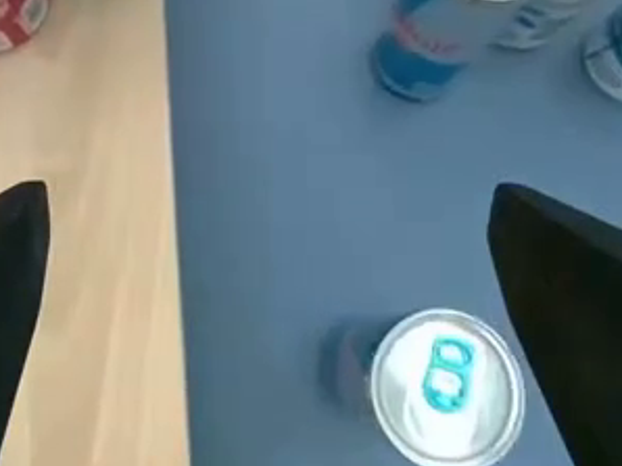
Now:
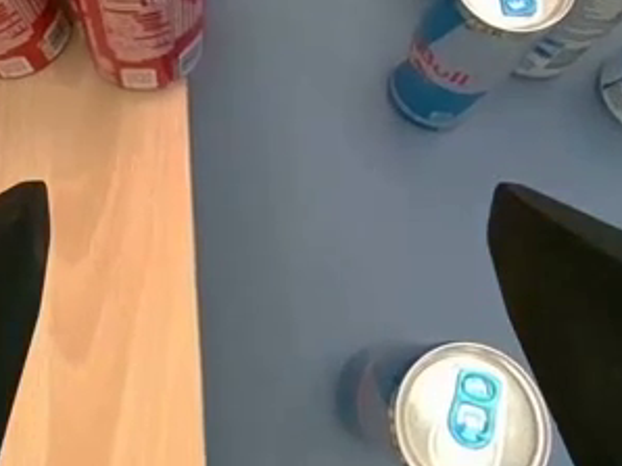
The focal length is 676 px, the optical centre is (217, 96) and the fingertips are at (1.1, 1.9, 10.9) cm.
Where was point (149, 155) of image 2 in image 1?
[129, 132]
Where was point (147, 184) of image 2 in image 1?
[127, 163]
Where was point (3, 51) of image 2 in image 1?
out of view
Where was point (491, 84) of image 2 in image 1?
[474, 55]
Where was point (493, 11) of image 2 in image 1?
out of view
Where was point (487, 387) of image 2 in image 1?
[462, 354]
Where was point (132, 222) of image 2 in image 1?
[113, 200]
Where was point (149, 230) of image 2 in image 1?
[129, 208]
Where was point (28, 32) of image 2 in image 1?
[4, 6]
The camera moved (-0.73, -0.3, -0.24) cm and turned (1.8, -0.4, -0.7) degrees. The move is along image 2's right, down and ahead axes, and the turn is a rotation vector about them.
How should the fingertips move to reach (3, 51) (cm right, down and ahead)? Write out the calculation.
Same point in image 1: out of view, so can't triangulate
Estimated depth ≈ 32.9 cm
Right of the camera = (x - centre x) · depth / focal length = (3 - 217) · 32.9 / 676 = -10.4 cm
Down from the camera = (y - centre y) · depth / focal length = (51 - 96) · 32.9 / 676 = -2.2 cm
Offset = (right, down, depth) - fingertips = (-10.4, -2.2, 32.9) - (1.1, 1.9, 10.9) = (-11.5, -4.1, 22.0) cm
Between the fingers? no
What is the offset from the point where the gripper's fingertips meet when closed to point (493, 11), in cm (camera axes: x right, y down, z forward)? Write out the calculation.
Same point in image 1: out of view, so can't triangulate
Estimated depth ≈ 28.1 cm
Right of the camera = (x - centre x) · depth / focal length = (493 - 217) · 28.1 / 676 = 11.5 cm
Down from the camera = (y - centre y) · depth / focal length = (11 - 96) · 28.1 / 676 = -3.5 cm
Offset = (right, down, depth) - fingertips = (11.5, -3.5, 28.1) - (1.1, 1.9, 10.9) = (10.4, -5.4, 17.2) cm
Between the fingers? no
